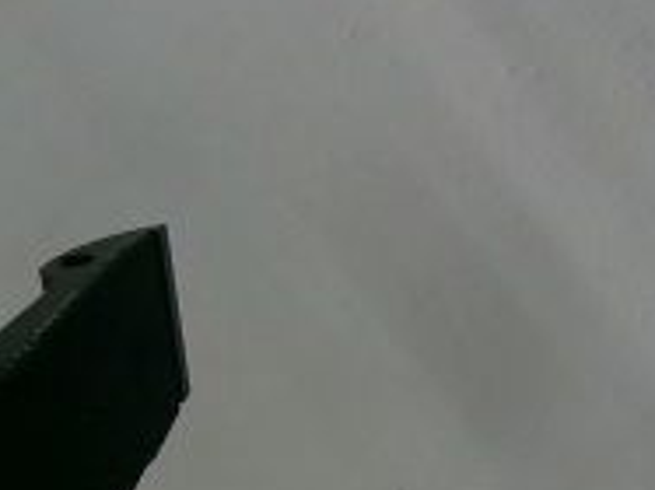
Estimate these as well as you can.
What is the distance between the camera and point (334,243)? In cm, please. 19.0 cm.
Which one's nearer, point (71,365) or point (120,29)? Point (71,365).
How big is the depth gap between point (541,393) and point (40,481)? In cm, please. 10.8 cm.
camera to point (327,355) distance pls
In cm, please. 19.0 cm.
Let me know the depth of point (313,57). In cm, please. 18.9 cm.
